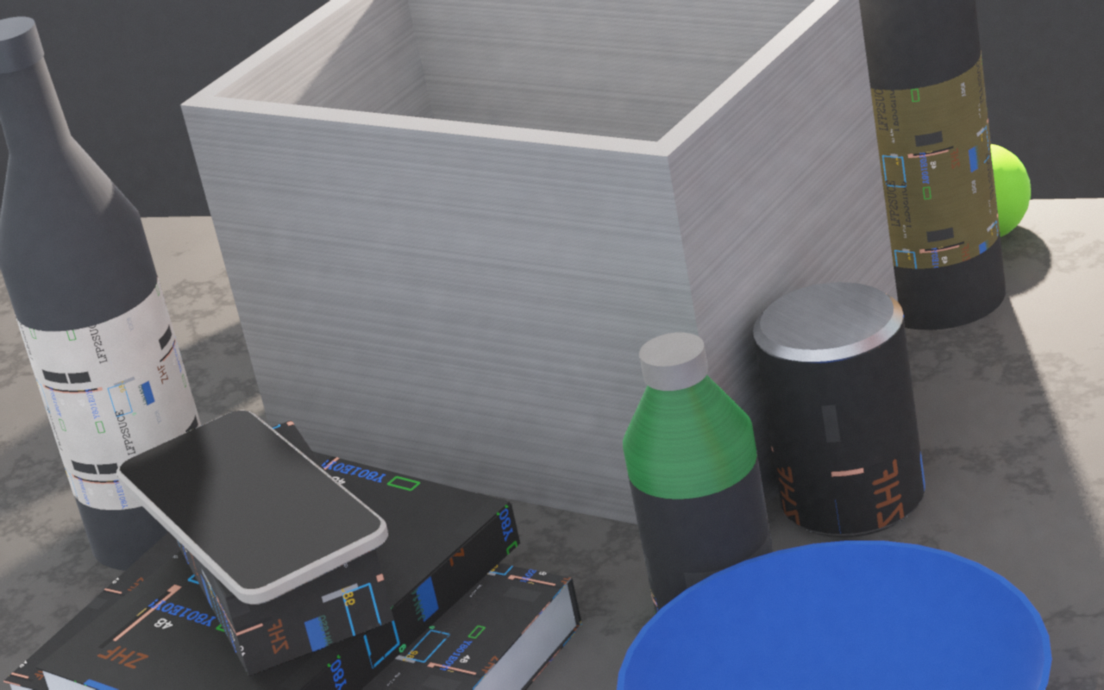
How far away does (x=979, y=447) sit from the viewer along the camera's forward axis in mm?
1321

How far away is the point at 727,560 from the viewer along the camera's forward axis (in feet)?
3.87

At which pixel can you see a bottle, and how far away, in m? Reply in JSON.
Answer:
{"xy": [85, 305], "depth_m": 1.285}

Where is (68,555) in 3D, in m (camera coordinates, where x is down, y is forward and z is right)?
(0.115, 1.391, -0.265)

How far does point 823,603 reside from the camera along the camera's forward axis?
118.1cm

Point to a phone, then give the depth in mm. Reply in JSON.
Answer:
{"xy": [251, 506], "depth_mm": 1190}

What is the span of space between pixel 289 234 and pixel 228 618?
262mm

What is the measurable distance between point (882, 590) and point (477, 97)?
1.468ft

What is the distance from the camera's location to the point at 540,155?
4.006 ft

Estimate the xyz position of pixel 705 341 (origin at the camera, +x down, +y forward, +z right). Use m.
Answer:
(-0.002, 1.232, 0.074)

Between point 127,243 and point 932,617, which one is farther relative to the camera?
point 127,243

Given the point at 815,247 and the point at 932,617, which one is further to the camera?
the point at 815,247

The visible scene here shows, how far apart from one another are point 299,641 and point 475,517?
12.4cm

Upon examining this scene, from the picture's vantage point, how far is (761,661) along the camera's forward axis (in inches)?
46.14

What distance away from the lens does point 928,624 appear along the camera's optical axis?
3.809 feet

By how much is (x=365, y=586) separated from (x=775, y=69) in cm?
32.8

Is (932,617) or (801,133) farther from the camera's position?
(801,133)

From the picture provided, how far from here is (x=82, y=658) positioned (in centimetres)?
120.4

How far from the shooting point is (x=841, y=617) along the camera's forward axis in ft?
3.87
